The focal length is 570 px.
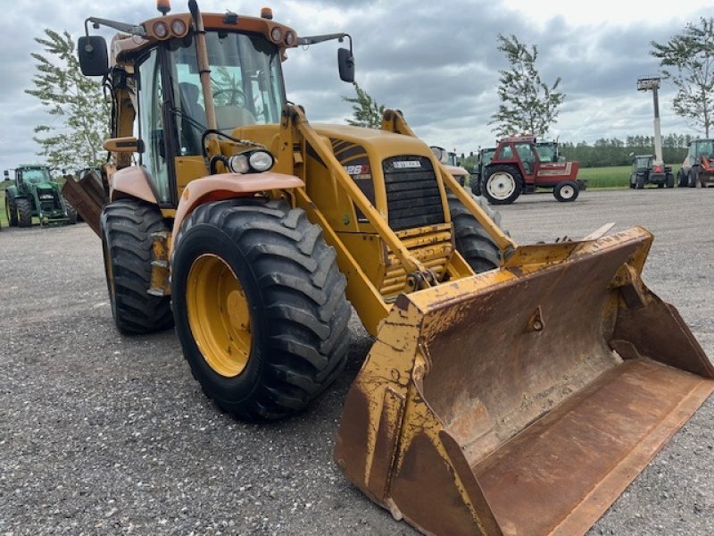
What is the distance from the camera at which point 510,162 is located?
2106cm

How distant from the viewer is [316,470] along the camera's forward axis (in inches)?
112

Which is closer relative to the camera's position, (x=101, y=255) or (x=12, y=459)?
(x=12, y=459)

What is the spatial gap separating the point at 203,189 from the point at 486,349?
6.23 ft

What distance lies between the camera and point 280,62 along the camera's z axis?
475 centimetres

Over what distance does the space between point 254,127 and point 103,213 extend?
221cm

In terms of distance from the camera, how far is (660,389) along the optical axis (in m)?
3.33

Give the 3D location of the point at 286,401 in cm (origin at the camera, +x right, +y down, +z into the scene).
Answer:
(-37, 70, 299)

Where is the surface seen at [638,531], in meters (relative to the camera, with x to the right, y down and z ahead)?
(1.14, 1.06, 2.31)

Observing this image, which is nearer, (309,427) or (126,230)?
(309,427)

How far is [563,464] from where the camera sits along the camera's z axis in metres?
2.63

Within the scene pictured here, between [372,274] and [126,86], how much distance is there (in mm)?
3865

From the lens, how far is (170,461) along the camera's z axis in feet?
9.84

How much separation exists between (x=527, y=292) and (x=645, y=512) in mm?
1092

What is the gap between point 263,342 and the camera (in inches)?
115

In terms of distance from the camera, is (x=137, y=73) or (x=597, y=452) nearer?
(x=597, y=452)

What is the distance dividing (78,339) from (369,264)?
10.8ft

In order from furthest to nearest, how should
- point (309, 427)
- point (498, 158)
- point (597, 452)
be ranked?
point (498, 158), point (309, 427), point (597, 452)

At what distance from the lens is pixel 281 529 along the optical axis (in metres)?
2.42

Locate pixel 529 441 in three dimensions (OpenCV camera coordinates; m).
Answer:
(0.85, 0.85, 2.81)

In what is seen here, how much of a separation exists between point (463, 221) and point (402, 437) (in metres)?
2.39

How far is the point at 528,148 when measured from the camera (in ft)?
69.9

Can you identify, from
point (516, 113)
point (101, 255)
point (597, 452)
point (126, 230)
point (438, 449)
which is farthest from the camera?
point (516, 113)
